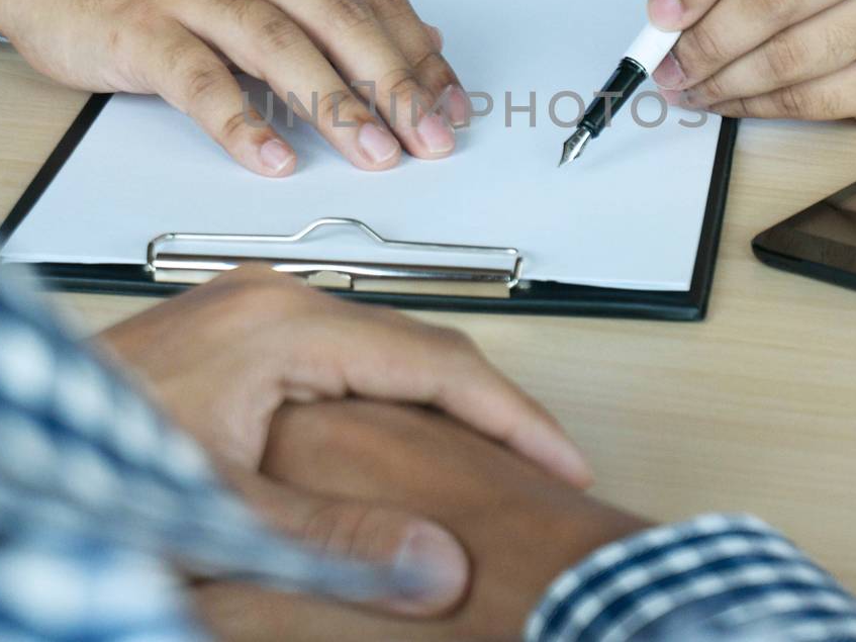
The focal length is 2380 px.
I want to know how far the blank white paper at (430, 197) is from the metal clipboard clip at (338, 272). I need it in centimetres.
5.8 cm
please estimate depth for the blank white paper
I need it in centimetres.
77.1 cm
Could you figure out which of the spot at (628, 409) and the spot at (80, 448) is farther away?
The spot at (628, 409)
